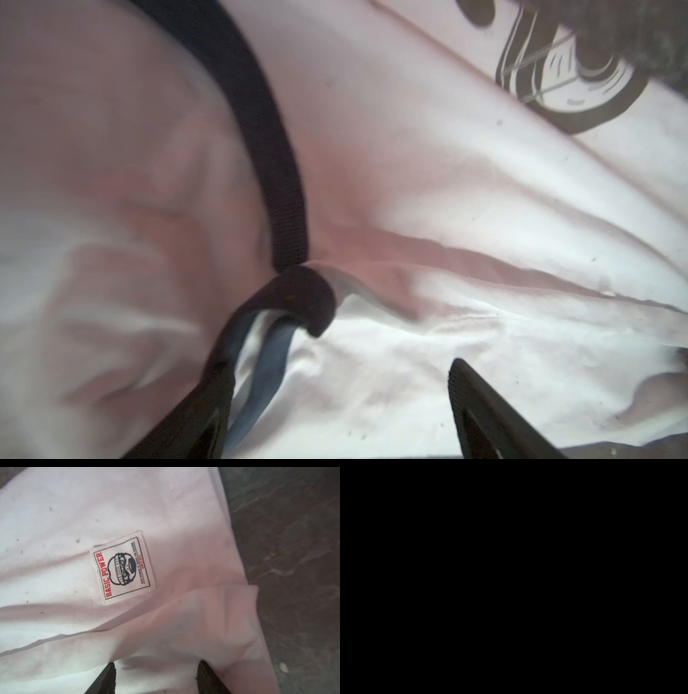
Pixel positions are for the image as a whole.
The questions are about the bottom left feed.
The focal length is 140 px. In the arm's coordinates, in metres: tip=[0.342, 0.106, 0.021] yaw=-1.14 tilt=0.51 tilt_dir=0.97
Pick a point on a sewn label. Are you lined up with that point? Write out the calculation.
Sewn label: pixel (123, 567)
Going straight down, the gripper lands at: (153, 670)
Error right in the image ≈ -0.020 m
Error up in the image ≈ 0.064 m
Image right, in the arm's axes = (cos(yaw), sin(yaw)) = (cos(-1.14), sin(-1.14)) = (0.418, -0.909)
Image up, in the arm's axes = (-sin(yaw), cos(yaw)) = (0.909, 0.418)
Move = error right × image right + error up × image up = -0.020 × (0.418, -0.909) + 0.064 × (0.909, 0.418) = (0.050, 0.045) m
Goal = tip + move = (0.342, 0.106) + (0.050, 0.045) = (0.392, 0.151) m
Length of the move = √(0.050² + 0.045²) = 0.067 m
Lined up (within 0.02 m)? 0.067 ≥ 0.02, so no
